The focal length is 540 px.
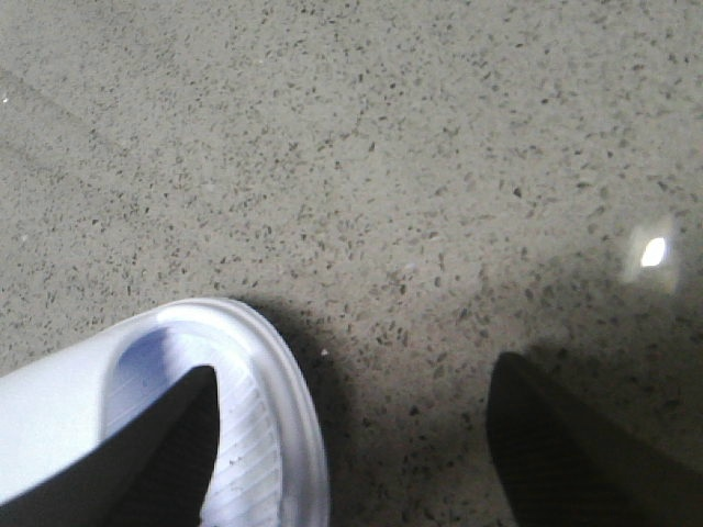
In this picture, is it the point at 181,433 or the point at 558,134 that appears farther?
the point at 558,134

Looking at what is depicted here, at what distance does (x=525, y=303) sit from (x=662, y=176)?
4.6cm

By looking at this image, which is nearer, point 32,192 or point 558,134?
point 558,134

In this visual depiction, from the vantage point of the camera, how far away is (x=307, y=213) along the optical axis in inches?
7.32

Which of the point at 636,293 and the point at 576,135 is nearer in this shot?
the point at 636,293

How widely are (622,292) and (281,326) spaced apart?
0.324ft

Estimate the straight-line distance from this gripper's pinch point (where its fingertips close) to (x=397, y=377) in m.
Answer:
0.033

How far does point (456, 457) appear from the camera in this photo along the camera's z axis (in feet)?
0.438

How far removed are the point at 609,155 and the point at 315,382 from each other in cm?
10.4

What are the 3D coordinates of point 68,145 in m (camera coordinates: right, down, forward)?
(-0.147, -0.055, 0.278)

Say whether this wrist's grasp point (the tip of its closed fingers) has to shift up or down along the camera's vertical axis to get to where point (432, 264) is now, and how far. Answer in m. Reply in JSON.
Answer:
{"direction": "up", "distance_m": 0.028}

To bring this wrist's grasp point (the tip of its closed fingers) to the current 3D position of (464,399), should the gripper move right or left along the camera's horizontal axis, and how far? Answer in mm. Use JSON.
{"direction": "right", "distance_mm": 27}

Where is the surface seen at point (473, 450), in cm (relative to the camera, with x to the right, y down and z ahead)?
(2.9, 4.9, 13.2)

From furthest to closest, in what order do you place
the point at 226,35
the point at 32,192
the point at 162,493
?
the point at 32,192, the point at 226,35, the point at 162,493

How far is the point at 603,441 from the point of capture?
7.8 cm

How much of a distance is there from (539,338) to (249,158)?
129 millimetres

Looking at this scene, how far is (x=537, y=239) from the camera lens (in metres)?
0.145

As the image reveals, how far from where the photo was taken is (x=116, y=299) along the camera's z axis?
215 millimetres

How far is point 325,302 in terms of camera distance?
169 mm

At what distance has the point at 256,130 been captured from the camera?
0.215 metres

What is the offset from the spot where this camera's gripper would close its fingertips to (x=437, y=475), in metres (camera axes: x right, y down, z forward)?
(0.020, 0.024, 0.017)

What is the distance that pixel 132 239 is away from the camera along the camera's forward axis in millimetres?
225

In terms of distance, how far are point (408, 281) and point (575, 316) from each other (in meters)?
0.047

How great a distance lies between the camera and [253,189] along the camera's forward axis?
0.666 ft

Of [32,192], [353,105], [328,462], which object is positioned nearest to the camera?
[328,462]

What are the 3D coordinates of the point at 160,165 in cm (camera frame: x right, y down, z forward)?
(-8.5, -3.8, 23.5)

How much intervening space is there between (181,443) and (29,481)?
7.2 cm
